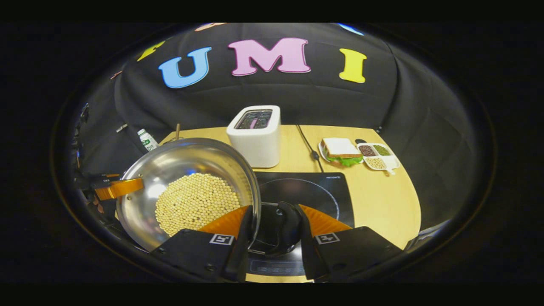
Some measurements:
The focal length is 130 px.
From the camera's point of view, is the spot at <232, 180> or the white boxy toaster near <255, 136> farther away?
white boxy toaster near <255, 136>
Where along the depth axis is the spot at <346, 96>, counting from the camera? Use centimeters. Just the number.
48.7
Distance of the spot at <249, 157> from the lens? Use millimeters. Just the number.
341
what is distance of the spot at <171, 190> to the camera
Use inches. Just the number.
7.4
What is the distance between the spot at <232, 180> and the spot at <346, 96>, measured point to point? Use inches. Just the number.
26.9
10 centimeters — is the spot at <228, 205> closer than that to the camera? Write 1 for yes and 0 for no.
0
